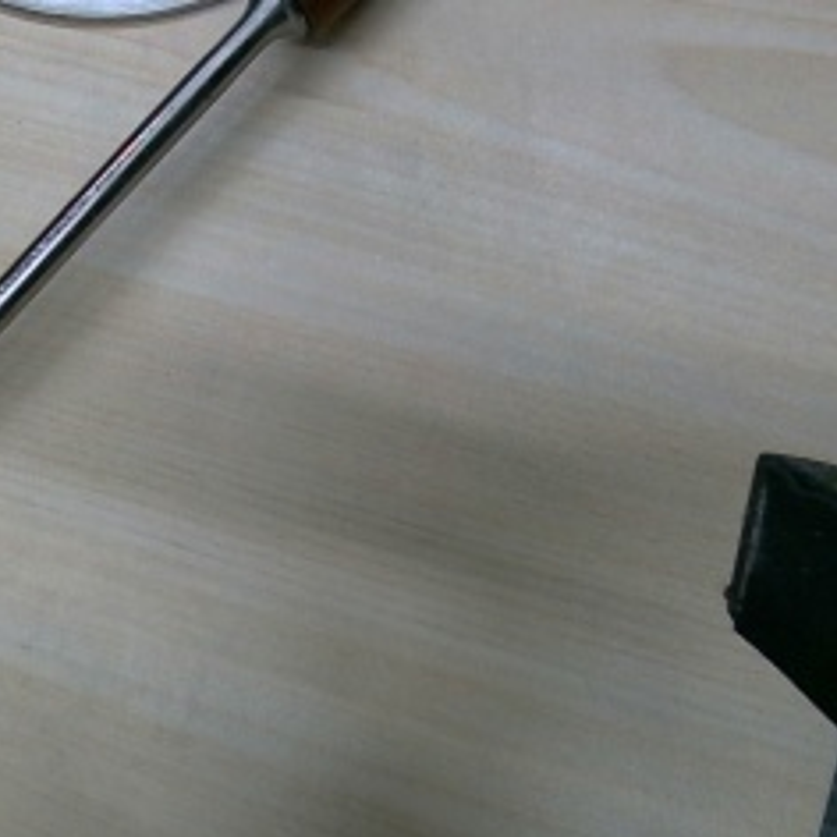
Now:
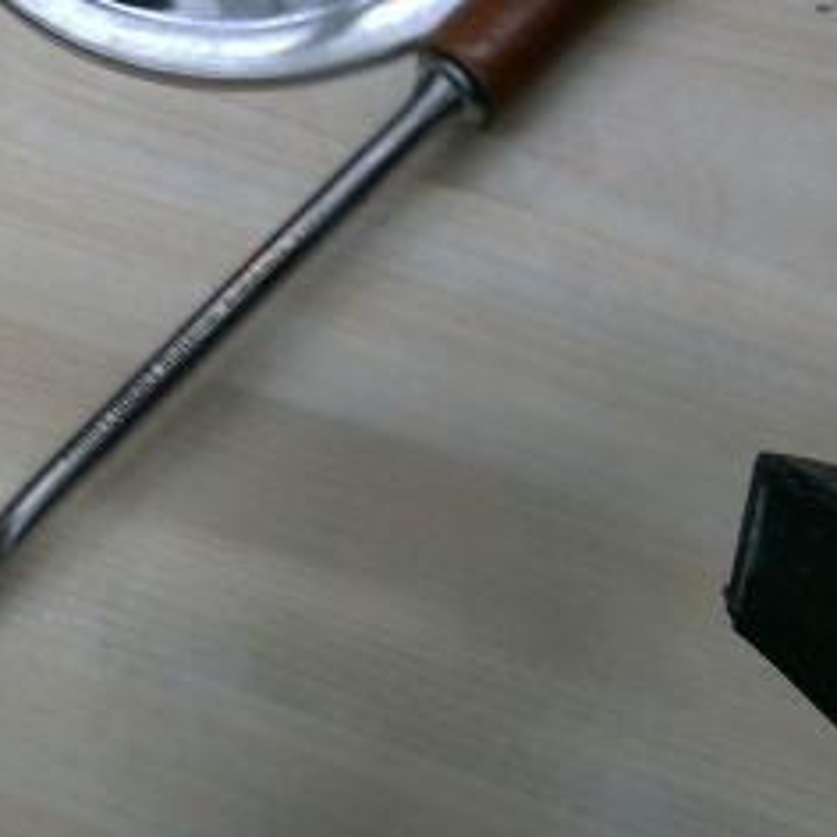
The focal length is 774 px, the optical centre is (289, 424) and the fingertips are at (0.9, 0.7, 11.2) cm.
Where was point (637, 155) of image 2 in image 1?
[453, 59]
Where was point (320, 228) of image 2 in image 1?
[174, 122]
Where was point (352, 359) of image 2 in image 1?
[219, 245]
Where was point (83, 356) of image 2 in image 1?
out of view
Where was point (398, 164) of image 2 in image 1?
[238, 69]
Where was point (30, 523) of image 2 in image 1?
out of view
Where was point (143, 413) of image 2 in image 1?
[33, 285]
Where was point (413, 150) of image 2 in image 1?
[248, 57]
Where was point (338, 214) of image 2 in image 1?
[189, 111]
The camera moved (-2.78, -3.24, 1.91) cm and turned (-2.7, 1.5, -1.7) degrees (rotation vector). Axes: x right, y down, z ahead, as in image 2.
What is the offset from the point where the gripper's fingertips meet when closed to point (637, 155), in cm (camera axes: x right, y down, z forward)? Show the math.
Same point in image 1: (453, 59)
Lens distortion: small
Corrected for the turn = (453, 59) rotated by (2.7, -1.5, 1.7) degrees = (447, 20)
Disparity in x = 447 − 637 = -190 px
Pixels from centre = 447 − 289 = 158 px
Depth = (focal length × move right − pixels from centre × move ahead) ÷ disparity = (774 × (-2.78) − 158 × 1.91) ÷ (-190) = (-2151.72 − 301.78) ÷ (-190) = -2453.5 ÷ (-190) = 12.9 cm
Right of the camera = (x − centre x) × depth ÷ focal length = (637 − 289) × 12.9 ÷ 774 = 5.8 cm
Down from the camera = (y − centre y) × depth ÷ focal length = (155 − 424) × 12.9 ÷ 774 = -4.5 cm
Offset = (right, down, depth) − fingertips = (5.8, -4.5, 12.9) − (0.9, 0.7, 11.2) = (4.9, -5.2, 1.7) cm
Would closing now pinch that exact spot? no
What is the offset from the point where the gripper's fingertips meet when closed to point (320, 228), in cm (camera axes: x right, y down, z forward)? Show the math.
Same point in image 1: (174, 122)
Lens distortion: small
Corrected for the turn = (174, 122) rotated by (2.7, -1.5, 1.7) degrees = (160, 74)
Disparity in x = 160 − 320 = -160 px
Pixels from centre = 160 − 289 = -129 px
Depth = (focal length × move right − pixels from centre × move ahead) ÷ disparity = (774 × (-2.78) − (-129) × 1.91) ÷ (-160) = (-2151.72 − (-246.39)) ÷ (-160) = -1905.33 ÷ (-160) = 11.9 cm
Right of the camera = (x − centre x) × depth ÷ focal length = (320 − 289) × 11.9 ÷ 774 = 0.5 cm
Down from the camera = (y − centre y) × depth ÷ focal length = (228 − 424) × 11.9 ÷ 774 = -3.0 cm
Offset = (right, down, depth) − fingertips = (0.5, -3.0, 11.9) − (0.9, 0.7, 11.2) = (-0.4, -3.7, 0.7) cm
Would closing now pinch that exact spot? no
